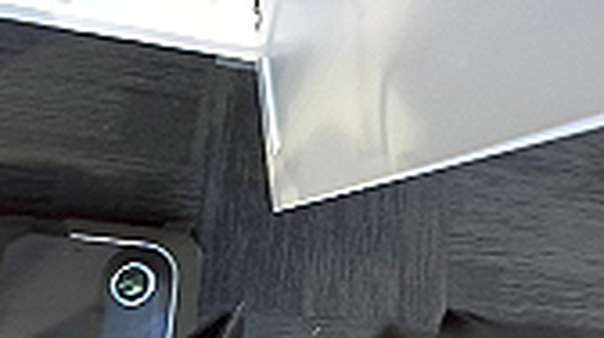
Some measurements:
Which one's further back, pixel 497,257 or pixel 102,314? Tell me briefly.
Farther: pixel 497,257
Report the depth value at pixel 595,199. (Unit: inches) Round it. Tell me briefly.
Pixel 595,199 sits about 37 inches away.
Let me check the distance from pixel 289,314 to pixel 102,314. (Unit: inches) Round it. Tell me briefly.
Around 17 inches, point to point.
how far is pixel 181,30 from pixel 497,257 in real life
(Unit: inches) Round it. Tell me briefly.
Roughly 40 inches.
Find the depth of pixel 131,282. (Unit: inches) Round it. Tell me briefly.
Approximately 17 inches.
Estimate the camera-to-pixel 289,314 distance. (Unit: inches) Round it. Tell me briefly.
I'd estimate 29 inches.
